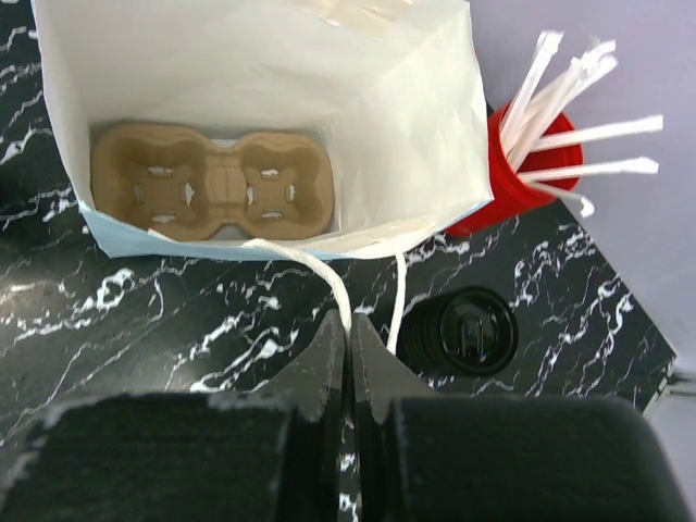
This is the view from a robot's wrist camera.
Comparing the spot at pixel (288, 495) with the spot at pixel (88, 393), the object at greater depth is the spot at pixel (88, 393).
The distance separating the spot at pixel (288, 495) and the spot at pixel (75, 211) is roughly 0.45 m.
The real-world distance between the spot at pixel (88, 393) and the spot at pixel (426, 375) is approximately 0.34 m.
